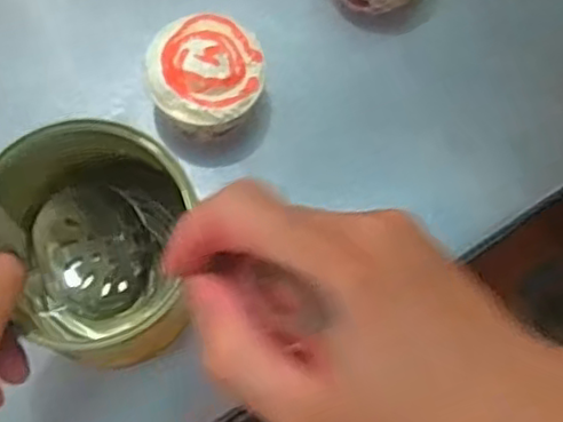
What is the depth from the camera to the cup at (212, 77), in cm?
51.4
